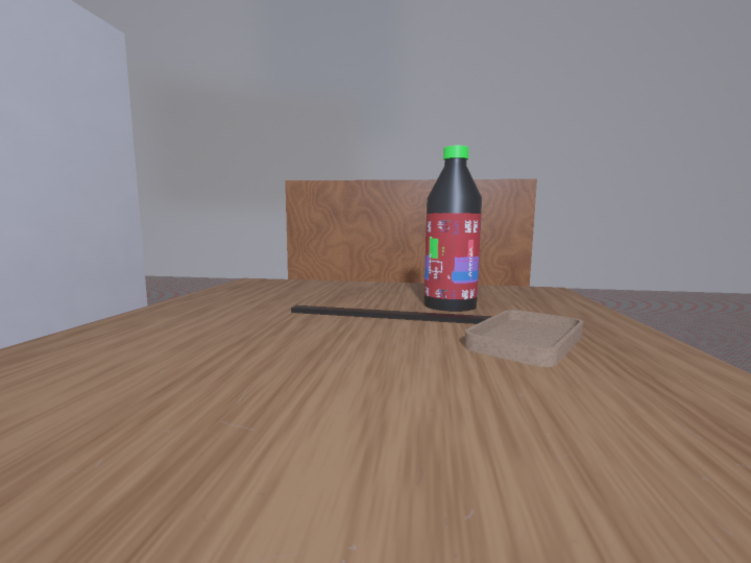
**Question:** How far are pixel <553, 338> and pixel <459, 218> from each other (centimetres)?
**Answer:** around 16.8 centimeters

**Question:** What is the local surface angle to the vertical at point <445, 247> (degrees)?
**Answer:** around 0°

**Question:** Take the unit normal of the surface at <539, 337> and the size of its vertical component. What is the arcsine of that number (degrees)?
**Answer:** around 90°

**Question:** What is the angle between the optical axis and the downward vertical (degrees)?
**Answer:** around 81°

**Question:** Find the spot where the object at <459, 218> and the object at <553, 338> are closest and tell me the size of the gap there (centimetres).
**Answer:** around 6.0 centimeters

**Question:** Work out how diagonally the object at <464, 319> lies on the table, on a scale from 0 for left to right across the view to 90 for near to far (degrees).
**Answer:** around 12°

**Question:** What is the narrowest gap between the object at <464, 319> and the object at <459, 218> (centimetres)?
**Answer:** around 3.7 centimeters

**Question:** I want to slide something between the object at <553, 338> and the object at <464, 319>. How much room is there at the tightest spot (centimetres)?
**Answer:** around 0.6 centimeters

